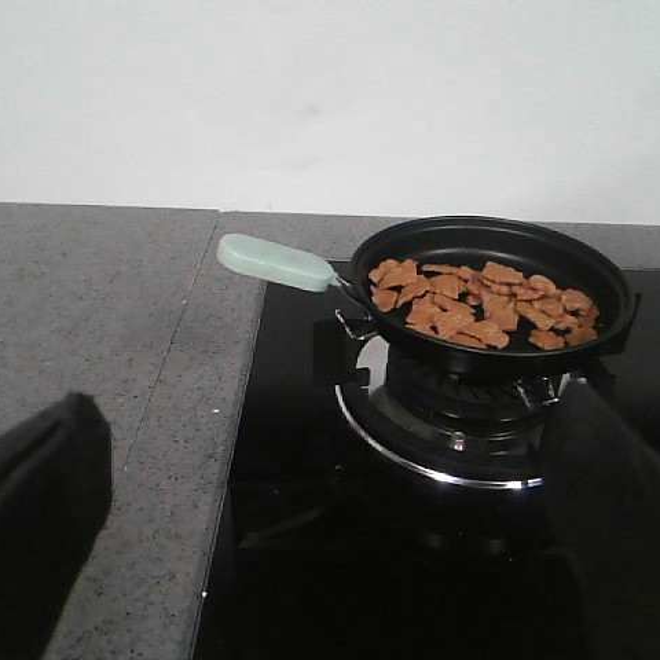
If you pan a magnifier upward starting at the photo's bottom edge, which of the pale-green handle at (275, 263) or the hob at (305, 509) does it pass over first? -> The hob
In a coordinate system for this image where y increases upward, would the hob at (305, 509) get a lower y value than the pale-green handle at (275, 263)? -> Yes
